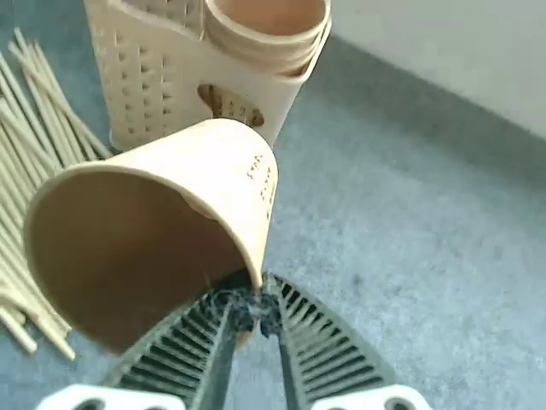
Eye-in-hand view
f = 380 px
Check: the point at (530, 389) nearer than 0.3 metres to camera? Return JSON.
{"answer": false}
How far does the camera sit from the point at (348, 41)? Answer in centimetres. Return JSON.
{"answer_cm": 50}
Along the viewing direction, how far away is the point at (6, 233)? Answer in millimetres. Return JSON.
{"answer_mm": 292}
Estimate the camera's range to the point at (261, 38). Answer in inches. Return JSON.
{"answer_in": 8}
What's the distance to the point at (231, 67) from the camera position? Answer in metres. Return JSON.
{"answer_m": 0.22}
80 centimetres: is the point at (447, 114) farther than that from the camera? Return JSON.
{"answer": false}
